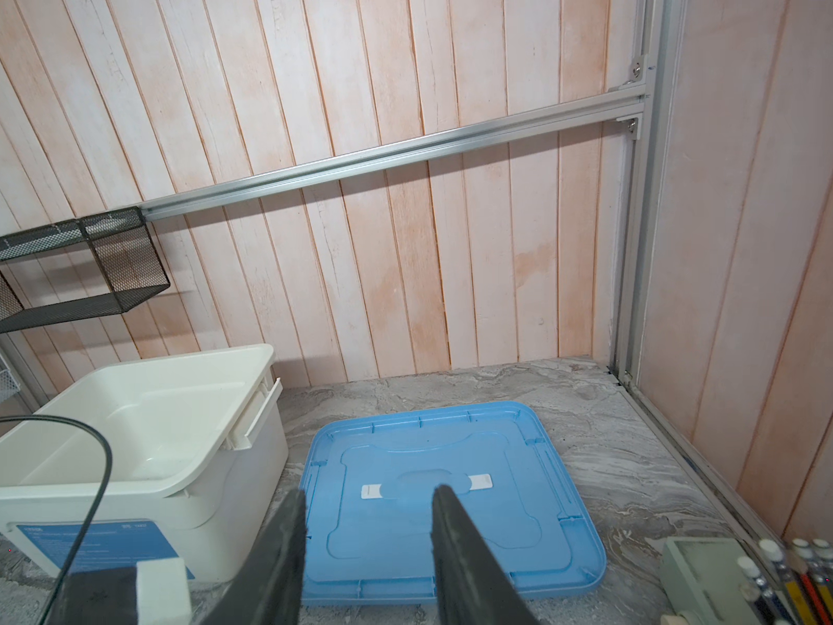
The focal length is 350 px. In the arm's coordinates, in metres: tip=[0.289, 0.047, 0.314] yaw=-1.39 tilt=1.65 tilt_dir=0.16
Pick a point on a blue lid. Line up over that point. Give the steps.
Blue lid: at (379, 463)
Spot straight below the gripper: below the picture
Error right in the picture ≈ -0.042 m
Error up in the picture ≈ 0.311 m
Picture right, in the arm's axes = (cos(yaw), sin(yaw)) = (cos(-1.39), sin(-1.39)) = (0.180, -0.984)
Picture up, in the arm's axes = (-sin(yaw), cos(yaw)) = (0.984, 0.180)
Move = error right × picture right + error up × picture up = -0.042 × (0.180, -0.984) + 0.311 × (0.984, 0.180) = (0.298, 0.097) m
New position = tip + move = (0.289, 0.047) + (0.298, 0.097) = (0.587, 0.144) m
Distance to move = √(0.298² + 0.097²) = 0.313 m
Lined up before moving (within 0.02 m)? 0.313 ≥ 0.02, so no
